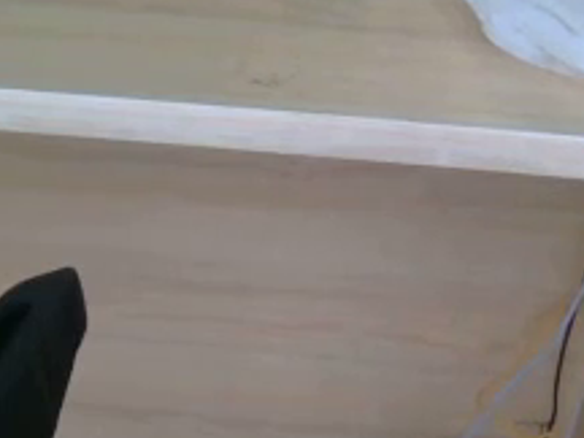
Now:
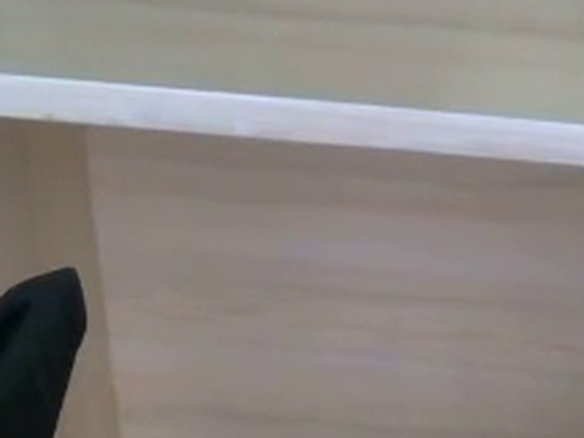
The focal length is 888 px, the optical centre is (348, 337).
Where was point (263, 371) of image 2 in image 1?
[113, 360]
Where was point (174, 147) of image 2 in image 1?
out of view
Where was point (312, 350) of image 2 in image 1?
[158, 339]
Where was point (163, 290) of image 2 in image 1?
[4, 278]
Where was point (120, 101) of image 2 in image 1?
out of view
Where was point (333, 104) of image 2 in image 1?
out of view
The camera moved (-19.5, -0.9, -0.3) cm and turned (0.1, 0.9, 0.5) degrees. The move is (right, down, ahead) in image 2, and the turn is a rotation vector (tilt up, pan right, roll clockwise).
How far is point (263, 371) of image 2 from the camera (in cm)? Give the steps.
Match in image 1: (113, 360)
Lens distortion: small
With the camera's turn undone = (113, 360) rotated by (-0.1, -0.9, -0.5) degrees = (98, 364)
Disparity in x = 98 - 263 = -165 px
Pixels from centre = 98 - 348 = -250 px
Depth = (focal length · move right - pixels from centre · move ahead) / disparity = (888 · (-19.5) - (-250) · (-0.3)) / (-165) = (-17316 - 75) / (-165) = -17391 / (-165) = 105.4 cm
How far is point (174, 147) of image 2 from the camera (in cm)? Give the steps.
Match in image 1: out of view, so can't triangulate
Estimated depth ≈ 88.2 cm
